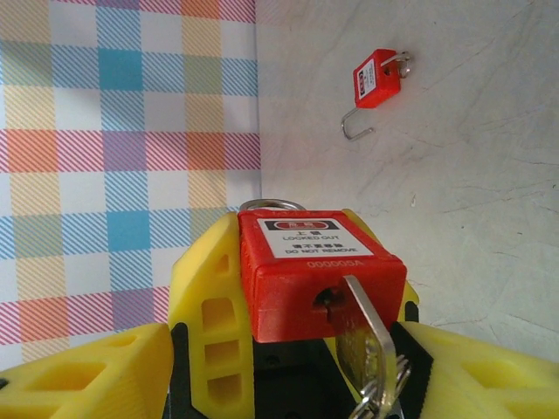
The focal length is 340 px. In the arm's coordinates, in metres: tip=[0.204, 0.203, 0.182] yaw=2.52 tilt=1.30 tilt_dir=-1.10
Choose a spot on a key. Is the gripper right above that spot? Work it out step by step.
Key: pixel (363, 335)
Where the gripper would land: right of the picture
Error right in the picture ~ 0.027 m, ignoring height (the point only appears left of the landing spot because of the viewpoint)
Error up in the picture ~ 0.009 m
Picture right, in the arm's axes = (cos(yaw), sin(yaw)) = (cos(2.52), sin(2.52)) = (-0.813, 0.582)
Picture up, in the arm's axes = (-sin(yaw), cos(yaw)) = (-0.582, -0.813)
Move = error right * picture right + error up * picture up = 0.027 * (-0.813, 0.582) + 0.009 * (-0.582, -0.813) = (-0.027, 0.008) m
New position = tip + move = (0.204, 0.203) + (-0.027, 0.008) = (0.177, 0.211) m
Distance to move = sqrt((-0.027)**2 + 0.008**2) = 0.028 m
Lined up (within 0.02 m)? 0.028 >= 0.02, so no
